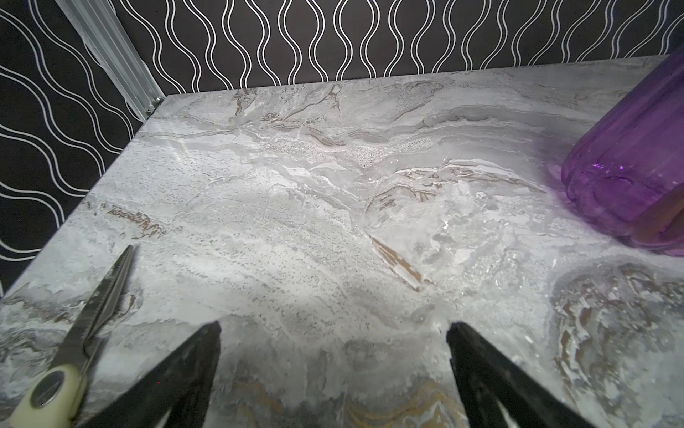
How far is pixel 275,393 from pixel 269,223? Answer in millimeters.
Approx. 111 mm

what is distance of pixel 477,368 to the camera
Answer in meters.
Approx. 0.078 m

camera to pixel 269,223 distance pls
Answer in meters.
Approx. 0.204 m

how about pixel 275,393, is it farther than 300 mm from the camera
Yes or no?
No

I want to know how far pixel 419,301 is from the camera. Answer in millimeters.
Approx. 157 mm

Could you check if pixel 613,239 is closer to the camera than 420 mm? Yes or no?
Yes

